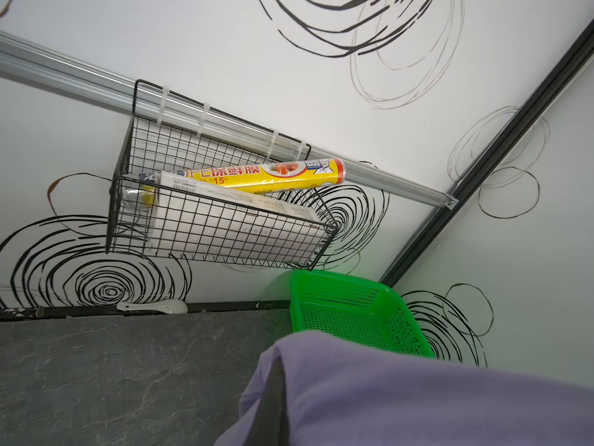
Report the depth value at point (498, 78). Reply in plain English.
The distance between the lens and point (498, 78) is 50.8 cm.
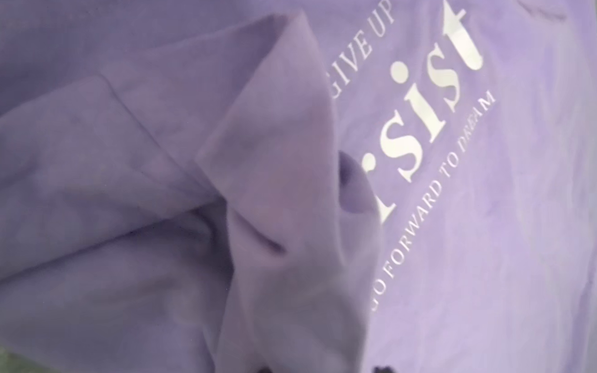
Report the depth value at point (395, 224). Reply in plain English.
The distance between the lens and point (395, 224) is 15.9 cm.
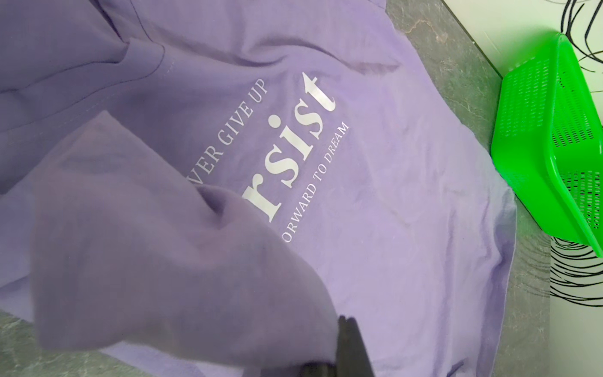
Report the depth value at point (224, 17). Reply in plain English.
The distance between the lens and point (224, 17) is 22.0 cm.
